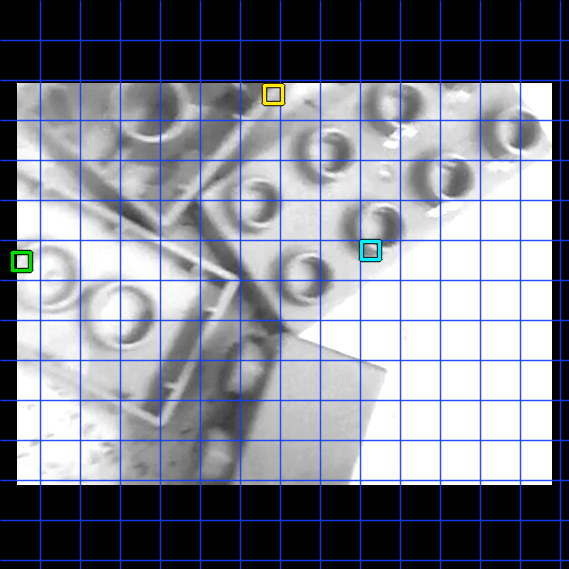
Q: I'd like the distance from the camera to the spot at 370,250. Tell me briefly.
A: 0.126m, roughly.
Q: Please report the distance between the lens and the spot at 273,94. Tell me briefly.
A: That's 0.124m.
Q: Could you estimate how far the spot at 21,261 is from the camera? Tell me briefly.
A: Around 0.124m.
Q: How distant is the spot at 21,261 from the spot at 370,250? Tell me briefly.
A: It comes to 0.064m.
